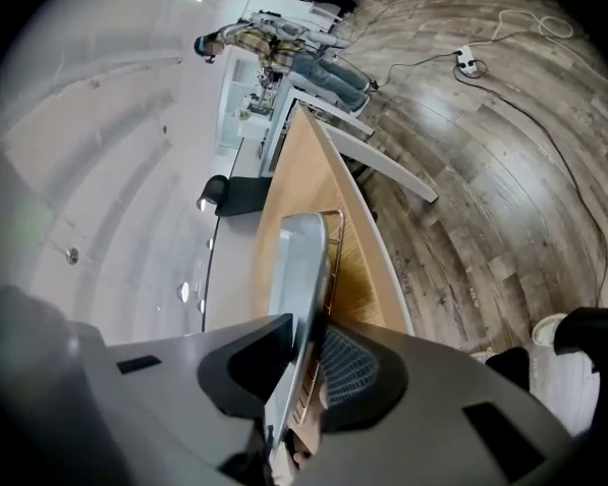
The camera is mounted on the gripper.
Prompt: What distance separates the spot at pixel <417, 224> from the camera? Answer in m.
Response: 0.717 m

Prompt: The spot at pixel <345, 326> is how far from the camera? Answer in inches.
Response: 3.3 in

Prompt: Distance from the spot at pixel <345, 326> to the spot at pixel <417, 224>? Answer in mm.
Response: 876 mm

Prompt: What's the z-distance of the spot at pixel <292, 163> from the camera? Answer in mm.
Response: 310 mm

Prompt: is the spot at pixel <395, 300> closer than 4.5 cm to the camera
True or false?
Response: False

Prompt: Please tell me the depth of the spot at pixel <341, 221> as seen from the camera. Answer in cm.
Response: 14.1 cm

